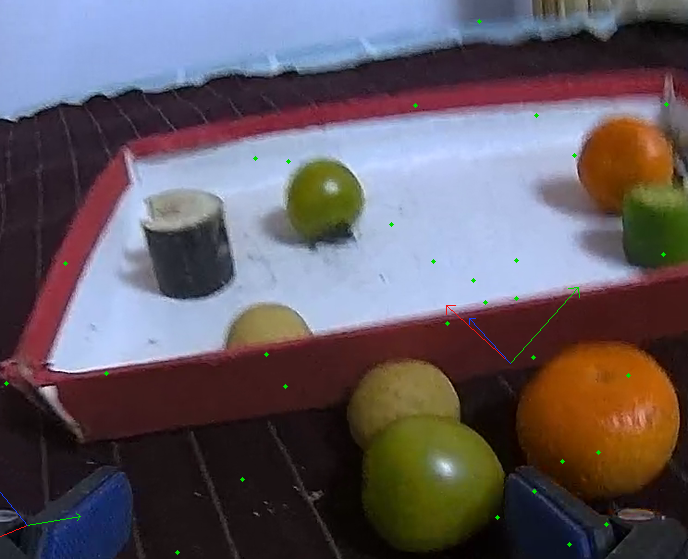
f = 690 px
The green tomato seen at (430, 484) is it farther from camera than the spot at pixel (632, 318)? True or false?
False.

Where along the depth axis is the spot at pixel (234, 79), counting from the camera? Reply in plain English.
I'd say 55.9 centimetres.

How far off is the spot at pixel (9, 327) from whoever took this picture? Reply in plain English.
Approximately 27.2 centimetres.

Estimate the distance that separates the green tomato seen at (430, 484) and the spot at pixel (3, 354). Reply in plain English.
Around 18.9 centimetres.

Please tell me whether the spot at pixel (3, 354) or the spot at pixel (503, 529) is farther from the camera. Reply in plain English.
Looks like the spot at pixel (3, 354).

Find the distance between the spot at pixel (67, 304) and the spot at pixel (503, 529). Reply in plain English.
My estimate is 16.8 centimetres.

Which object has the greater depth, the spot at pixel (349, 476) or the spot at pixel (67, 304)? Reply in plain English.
The spot at pixel (67, 304), I'd say.

